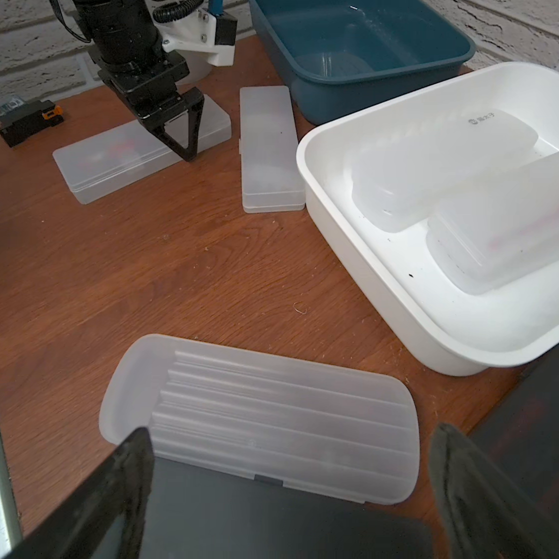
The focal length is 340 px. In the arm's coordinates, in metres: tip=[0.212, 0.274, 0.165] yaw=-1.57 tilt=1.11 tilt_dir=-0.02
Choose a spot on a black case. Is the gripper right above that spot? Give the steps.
Black case: at (272, 510)
Spot straight below the gripper: (286, 488)
Offset right in the picture ≈ -0.008 m
Offset up in the picture ≈ -0.010 m
Picture right, in the arm's axes = (cos(yaw), sin(yaw)) = (cos(-1.57), sin(-1.57)) = (0.001, -1.000)
Picture up, in the arm's axes = (-sin(yaw), cos(yaw)) = (1.000, 0.001)
Move = offset right × picture right + offset up × picture up = -0.008 × (0.001, -1.000) + (-0.010) × (1.000, 0.001) = (-0.010, 0.008) m
Goal = tip + move = (0.212, 0.274) + (-0.010, 0.008) = (0.202, 0.282) m
Length of the move = √((-0.010)² + 0.008²) = 0.013 m
Lined up (within 0.02 m)? 0.013 < 0.02, so yes
